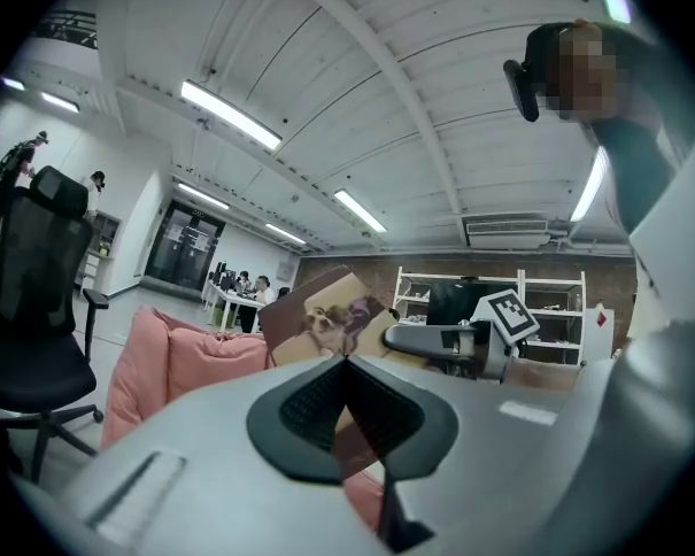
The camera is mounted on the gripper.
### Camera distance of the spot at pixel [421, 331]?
The spot at pixel [421, 331] sits about 0.6 feet away.

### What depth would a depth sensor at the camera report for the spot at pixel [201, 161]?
7.6 feet or so.

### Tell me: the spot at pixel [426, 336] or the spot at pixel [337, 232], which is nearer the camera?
The spot at pixel [426, 336] is closer to the camera.

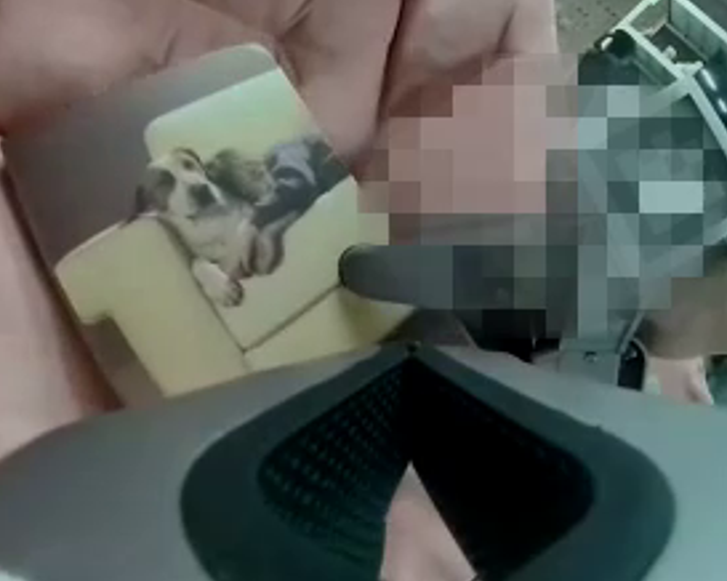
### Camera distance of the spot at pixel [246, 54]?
The spot at pixel [246, 54] sits about 0.7 feet away.

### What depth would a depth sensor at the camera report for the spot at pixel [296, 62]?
1.1 feet or so.

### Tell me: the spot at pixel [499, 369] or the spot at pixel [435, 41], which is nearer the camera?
The spot at pixel [499, 369] is closer to the camera.

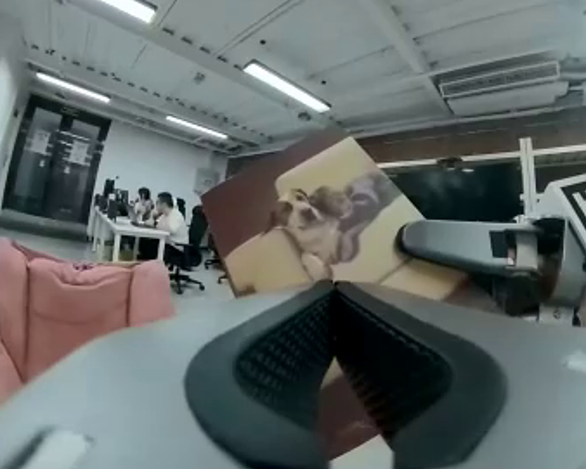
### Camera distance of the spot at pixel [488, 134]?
The spot at pixel [488, 134] sits about 8.5 feet away.

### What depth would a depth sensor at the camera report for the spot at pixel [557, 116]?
6.4 feet or so.

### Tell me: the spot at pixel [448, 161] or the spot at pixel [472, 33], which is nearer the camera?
The spot at pixel [472, 33] is closer to the camera.

